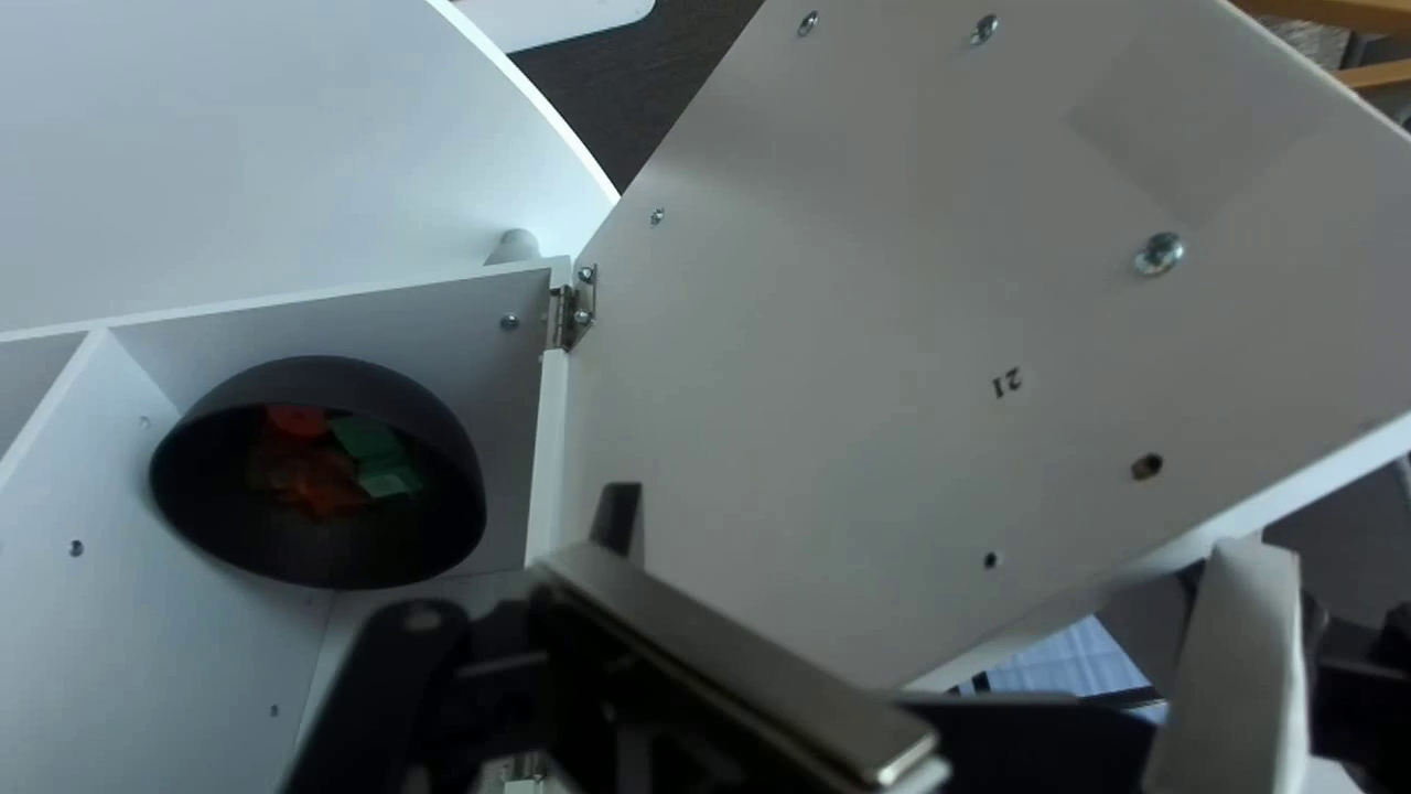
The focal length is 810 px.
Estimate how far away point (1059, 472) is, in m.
0.149
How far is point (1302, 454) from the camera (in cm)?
11.7
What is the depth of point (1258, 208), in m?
0.135
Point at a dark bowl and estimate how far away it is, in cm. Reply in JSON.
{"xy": [321, 529], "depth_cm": 49.8}
